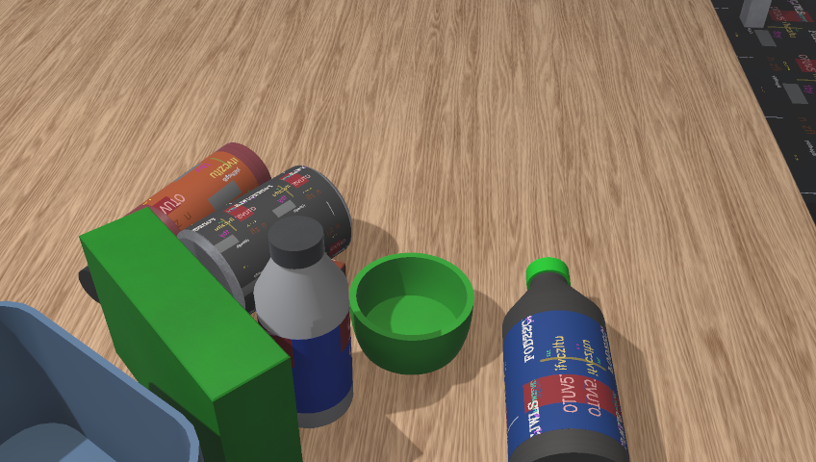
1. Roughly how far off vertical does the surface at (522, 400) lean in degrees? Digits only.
38
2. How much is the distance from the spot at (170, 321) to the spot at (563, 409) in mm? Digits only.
217
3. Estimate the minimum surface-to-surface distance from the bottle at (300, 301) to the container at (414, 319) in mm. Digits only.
15
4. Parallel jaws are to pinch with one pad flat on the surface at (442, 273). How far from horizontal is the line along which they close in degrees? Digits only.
2
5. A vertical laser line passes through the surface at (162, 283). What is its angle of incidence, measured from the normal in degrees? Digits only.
0
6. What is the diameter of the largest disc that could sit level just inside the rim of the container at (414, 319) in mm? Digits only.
74
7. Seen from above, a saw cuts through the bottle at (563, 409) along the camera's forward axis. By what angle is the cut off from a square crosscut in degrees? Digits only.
87
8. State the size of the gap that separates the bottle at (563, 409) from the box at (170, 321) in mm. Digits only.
118
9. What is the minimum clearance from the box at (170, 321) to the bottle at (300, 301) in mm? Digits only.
11
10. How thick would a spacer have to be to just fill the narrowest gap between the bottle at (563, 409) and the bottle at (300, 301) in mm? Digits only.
95
